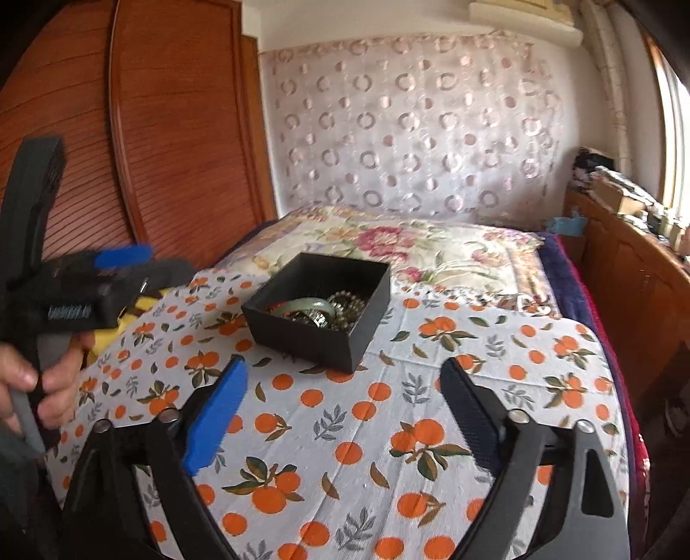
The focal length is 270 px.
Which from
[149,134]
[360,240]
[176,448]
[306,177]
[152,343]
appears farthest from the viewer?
[306,177]

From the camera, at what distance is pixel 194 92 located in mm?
746

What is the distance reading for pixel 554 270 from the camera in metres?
0.840

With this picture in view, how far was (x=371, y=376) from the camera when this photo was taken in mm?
247

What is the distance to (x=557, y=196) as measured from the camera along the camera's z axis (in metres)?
1.443

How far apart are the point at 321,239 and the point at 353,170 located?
1.088 metres

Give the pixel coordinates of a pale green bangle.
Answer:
(308, 307)

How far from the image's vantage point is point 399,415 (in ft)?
0.680

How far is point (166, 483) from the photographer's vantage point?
0.040 metres

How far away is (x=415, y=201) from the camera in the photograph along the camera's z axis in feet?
6.435

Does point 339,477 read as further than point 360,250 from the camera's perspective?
No

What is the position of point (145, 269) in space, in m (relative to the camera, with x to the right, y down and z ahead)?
(-0.107, -0.012, 0.115)

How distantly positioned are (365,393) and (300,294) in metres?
0.176

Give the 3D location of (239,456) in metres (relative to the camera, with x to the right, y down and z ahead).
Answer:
(-0.088, 0.140, 0.181)

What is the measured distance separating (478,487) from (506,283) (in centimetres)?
82.6

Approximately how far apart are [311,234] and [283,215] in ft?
4.382

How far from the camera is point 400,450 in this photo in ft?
0.589

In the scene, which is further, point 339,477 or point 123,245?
point 123,245
